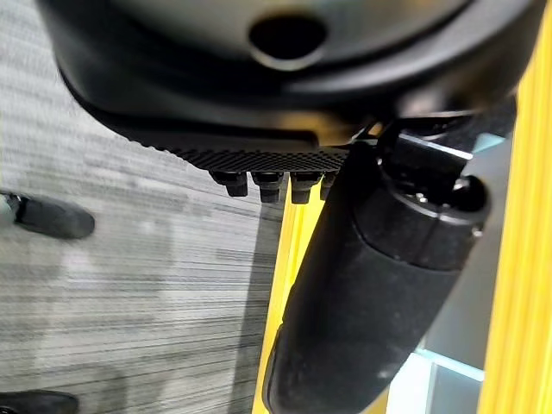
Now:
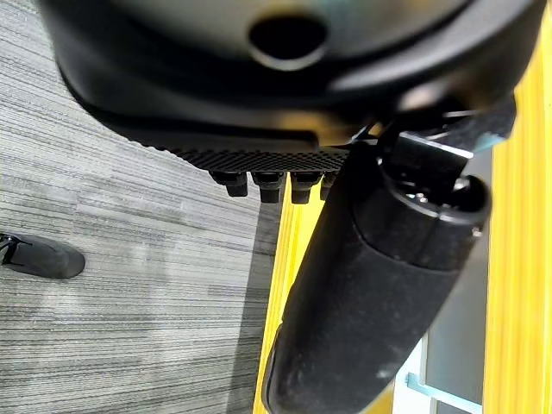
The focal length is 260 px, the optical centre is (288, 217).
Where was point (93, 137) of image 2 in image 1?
hidden
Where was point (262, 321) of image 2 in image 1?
[269, 285]
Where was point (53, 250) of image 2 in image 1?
[63, 210]
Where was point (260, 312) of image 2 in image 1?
[267, 277]
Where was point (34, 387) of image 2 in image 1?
[51, 341]
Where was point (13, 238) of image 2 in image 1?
[22, 197]
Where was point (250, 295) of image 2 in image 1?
[257, 260]
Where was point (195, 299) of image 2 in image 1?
[204, 262]
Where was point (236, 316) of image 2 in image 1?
[244, 279]
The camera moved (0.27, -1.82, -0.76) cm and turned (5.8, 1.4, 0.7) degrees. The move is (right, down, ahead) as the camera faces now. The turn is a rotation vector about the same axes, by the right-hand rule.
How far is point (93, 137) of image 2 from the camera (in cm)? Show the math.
Same point in image 1: hidden, so can't triangulate
Depth by eye ≈ 52.2 cm
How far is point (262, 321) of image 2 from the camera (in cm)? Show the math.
Same point in image 1: (269, 285)
Lens distortion: small
Without the rotation = (269, 285) rotated by (-5.8, -1.4, -0.7) degrees = (263, 314)
Disparity in y = 314 − 321 = -7 px, too small to triangulate
Depth by eye ≈ 70.5 cm
